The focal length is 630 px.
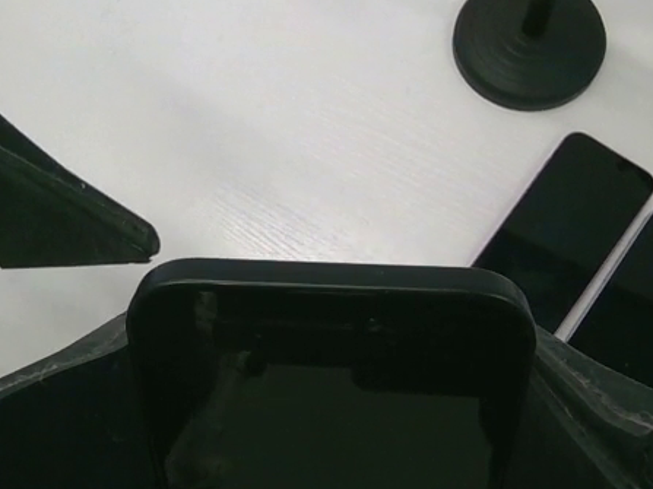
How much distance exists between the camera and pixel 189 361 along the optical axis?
109 mm

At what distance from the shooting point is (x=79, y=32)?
51.5cm

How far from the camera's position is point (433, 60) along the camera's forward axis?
47.8 cm

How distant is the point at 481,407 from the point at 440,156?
0.365 m

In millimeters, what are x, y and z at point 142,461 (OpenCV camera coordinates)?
(-35, 41, 119)

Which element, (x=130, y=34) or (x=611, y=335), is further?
(x=130, y=34)

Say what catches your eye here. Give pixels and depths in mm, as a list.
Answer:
- black phone (332, 437): 113 mm

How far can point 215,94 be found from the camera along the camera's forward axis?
0.488m

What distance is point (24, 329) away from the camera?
45.2 centimetres

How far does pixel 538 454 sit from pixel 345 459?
3.4 centimetres

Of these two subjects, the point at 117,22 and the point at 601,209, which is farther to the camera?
the point at 117,22

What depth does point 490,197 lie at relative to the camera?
44.6 cm

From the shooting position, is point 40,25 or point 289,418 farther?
point 40,25

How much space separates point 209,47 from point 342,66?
0.353 ft

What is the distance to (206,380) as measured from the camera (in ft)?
0.360

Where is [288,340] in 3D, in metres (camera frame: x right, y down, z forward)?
(-0.006, 0.016, 0.106)

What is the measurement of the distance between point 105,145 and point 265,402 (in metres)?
0.420

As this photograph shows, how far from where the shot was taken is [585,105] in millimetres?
458
